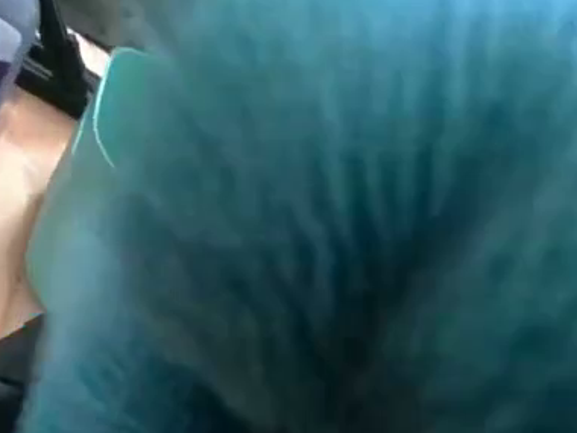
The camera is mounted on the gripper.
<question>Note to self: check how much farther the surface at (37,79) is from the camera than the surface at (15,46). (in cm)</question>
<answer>15.2</answer>
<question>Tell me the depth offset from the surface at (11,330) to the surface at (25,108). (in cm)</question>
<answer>13.6</answer>
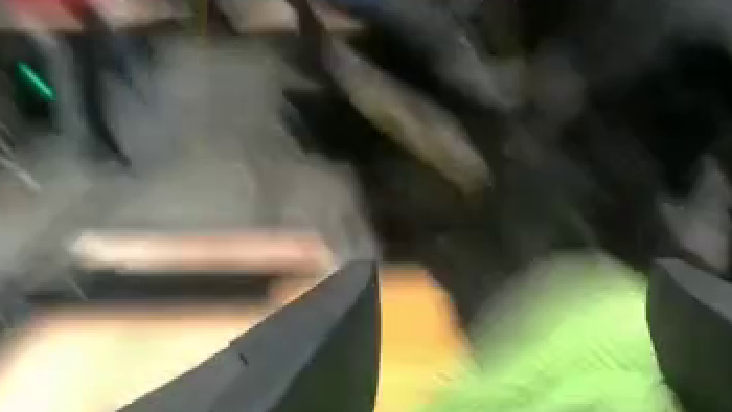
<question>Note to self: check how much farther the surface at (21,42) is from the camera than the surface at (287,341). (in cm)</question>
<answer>424.1</answer>
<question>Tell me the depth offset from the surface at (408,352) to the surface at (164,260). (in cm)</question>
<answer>21.8</answer>
